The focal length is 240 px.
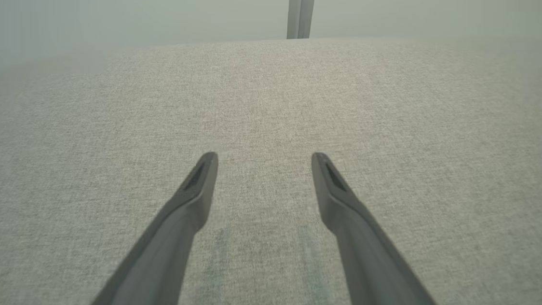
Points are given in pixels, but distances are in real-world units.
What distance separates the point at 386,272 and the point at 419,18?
2.795ft

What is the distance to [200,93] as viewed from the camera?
9.19 inches

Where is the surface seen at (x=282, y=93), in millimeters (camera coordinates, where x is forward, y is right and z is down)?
(234, 12, -59)

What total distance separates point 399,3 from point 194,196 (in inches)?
31.65

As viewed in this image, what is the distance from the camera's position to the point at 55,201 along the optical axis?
0.146 m

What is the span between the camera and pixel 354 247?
6.9 centimetres

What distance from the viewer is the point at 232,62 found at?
287 mm

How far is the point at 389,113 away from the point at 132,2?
63.2 cm

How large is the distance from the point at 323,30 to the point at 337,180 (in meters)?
0.701

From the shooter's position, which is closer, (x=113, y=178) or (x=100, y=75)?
(x=113, y=178)

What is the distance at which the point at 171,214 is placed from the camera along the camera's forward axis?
73mm

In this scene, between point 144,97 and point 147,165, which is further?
point 144,97

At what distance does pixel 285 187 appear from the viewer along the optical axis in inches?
6.35

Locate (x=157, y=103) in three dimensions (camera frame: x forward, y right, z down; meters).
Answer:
(0.220, -0.109, -0.048)

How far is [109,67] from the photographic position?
10.90 inches

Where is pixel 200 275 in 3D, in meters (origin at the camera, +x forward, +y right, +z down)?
(0.125, -0.038, 0.066)

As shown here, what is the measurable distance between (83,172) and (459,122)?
0.311 meters

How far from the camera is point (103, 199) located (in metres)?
0.150

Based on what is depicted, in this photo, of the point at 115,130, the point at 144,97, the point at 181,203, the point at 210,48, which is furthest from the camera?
the point at 210,48

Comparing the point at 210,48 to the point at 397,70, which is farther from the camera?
the point at 210,48

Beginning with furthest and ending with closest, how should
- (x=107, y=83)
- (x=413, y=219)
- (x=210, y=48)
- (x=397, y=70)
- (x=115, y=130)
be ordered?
(x=210, y=48) > (x=397, y=70) > (x=107, y=83) > (x=115, y=130) > (x=413, y=219)

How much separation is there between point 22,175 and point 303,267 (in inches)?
8.29

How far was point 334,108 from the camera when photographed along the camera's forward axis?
220mm
